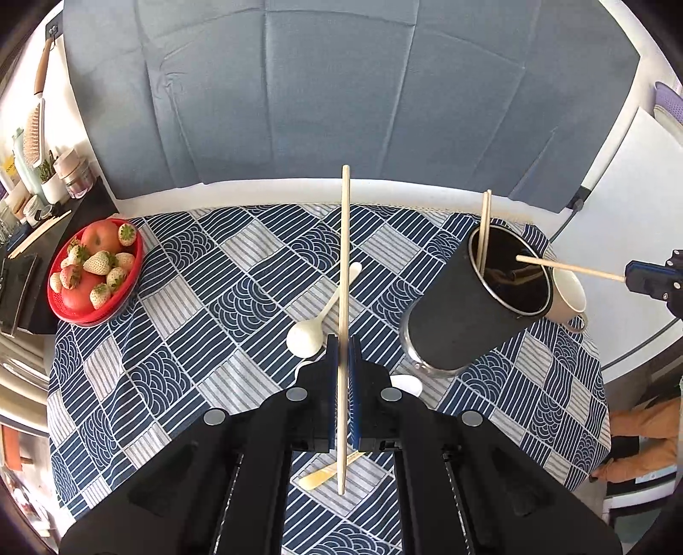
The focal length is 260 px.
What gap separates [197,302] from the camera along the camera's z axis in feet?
1.029

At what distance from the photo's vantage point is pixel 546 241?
47.1 cm

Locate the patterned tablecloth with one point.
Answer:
(214, 308)

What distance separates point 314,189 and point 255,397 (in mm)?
368

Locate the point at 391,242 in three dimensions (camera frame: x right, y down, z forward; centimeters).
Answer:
(8.1, -5.6, 41.1)

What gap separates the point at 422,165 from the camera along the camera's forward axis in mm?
457

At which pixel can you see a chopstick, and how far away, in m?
(345, 256), 0.144 m

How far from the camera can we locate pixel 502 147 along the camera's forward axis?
0.408 m

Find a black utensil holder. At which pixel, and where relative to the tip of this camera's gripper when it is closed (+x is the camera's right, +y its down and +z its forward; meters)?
(478, 299), offset (0.111, -0.017, 0.059)

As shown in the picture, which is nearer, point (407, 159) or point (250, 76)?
point (250, 76)

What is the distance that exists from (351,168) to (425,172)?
14.9 centimetres

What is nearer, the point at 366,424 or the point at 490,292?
the point at 366,424

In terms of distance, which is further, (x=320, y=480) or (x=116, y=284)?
(x=116, y=284)

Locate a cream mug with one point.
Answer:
[568, 295]

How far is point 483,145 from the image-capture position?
40.9 centimetres

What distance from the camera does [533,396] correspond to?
28.5cm

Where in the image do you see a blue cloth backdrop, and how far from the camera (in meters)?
(342,86), 0.316 meters

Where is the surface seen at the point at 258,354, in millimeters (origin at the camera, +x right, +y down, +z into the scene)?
(-95, 91, 289)

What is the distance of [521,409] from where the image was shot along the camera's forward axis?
0.899 ft

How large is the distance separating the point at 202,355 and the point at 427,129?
1.597 feet

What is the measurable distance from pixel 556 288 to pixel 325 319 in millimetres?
371

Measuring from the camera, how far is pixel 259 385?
0.270 metres
